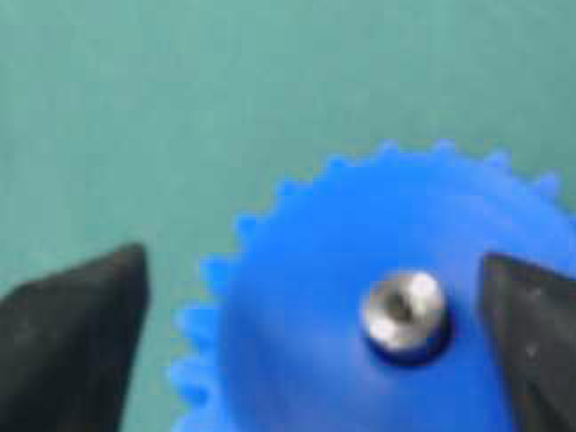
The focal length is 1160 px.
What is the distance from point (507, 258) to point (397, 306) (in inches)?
0.77

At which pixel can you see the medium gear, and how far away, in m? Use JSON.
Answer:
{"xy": [386, 411], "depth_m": 0.167}

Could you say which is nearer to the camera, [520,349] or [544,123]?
[520,349]

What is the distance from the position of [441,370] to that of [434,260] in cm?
1.8

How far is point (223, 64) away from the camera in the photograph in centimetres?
25.0

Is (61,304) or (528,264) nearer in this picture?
(61,304)

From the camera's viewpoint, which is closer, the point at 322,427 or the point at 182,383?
the point at 322,427

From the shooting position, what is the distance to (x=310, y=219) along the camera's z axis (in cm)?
18.3

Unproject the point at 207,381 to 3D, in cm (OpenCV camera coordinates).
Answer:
(-1.3, 2.6, 18.4)

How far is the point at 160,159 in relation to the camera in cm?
24.2

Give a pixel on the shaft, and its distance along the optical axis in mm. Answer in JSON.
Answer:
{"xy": [404, 310], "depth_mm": 172}

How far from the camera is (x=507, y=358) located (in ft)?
0.51

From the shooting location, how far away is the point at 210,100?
246mm

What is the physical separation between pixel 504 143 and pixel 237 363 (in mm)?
86

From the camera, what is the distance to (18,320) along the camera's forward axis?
0.12 metres

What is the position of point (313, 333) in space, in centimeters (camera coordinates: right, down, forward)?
(0.4, 1.8, 17.4)

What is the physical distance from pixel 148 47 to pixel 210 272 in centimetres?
7.6

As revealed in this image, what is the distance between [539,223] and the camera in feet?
0.58

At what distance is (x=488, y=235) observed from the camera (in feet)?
0.58
